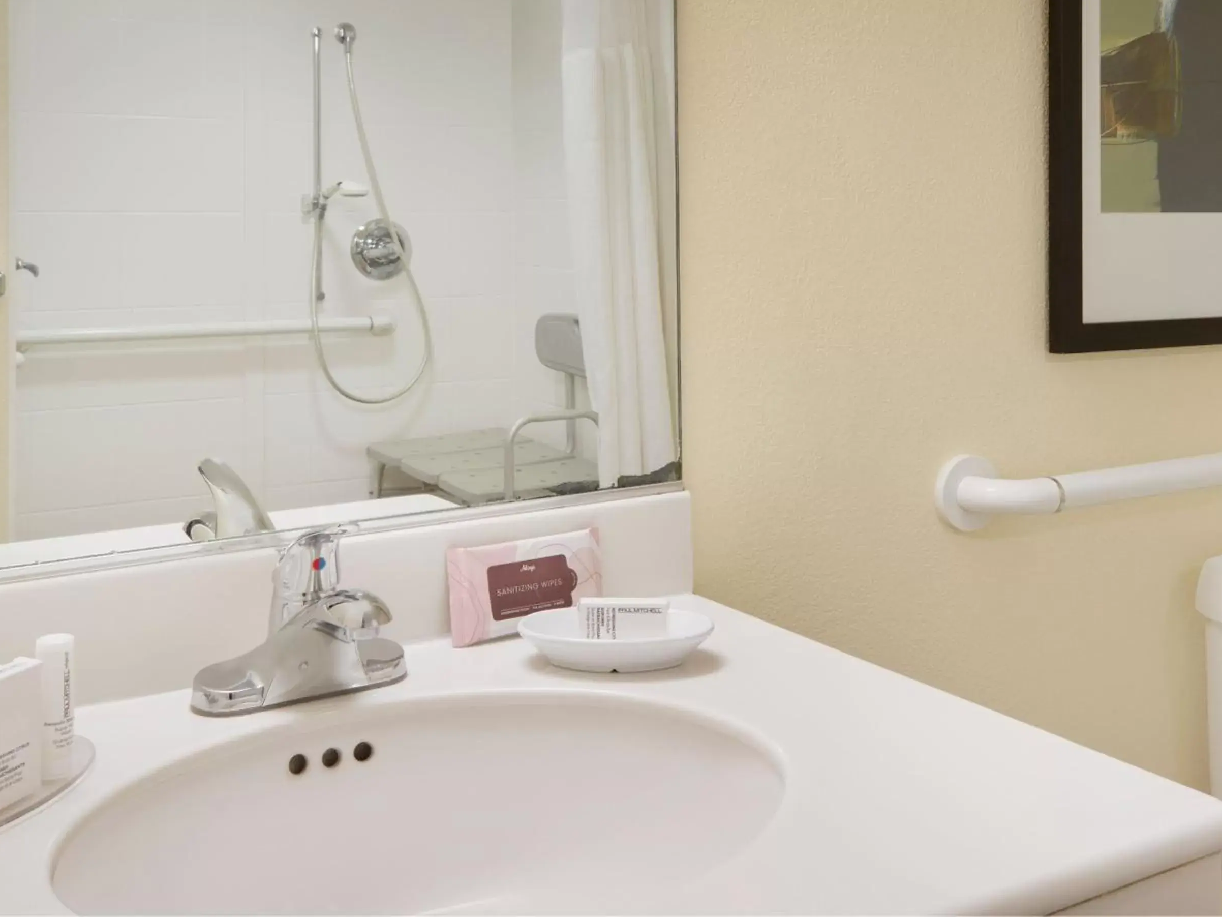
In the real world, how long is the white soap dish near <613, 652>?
Maybe 0.124 m.

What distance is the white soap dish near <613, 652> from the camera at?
Close to 1.272 m.

